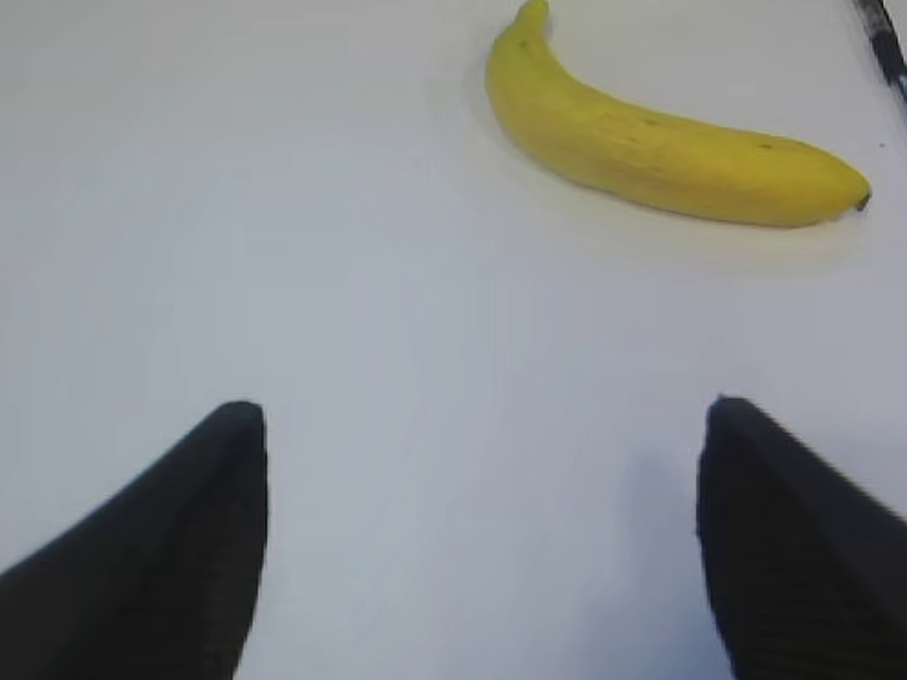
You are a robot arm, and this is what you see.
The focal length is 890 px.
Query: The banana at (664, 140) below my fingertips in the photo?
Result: No.
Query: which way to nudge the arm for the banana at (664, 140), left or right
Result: Right.
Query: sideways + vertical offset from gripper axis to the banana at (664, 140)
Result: Right by 8.2 centimetres / down by 3.2 centimetres.
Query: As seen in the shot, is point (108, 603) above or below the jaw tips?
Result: Below.
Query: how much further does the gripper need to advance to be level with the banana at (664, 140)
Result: 27.6 centimetres.
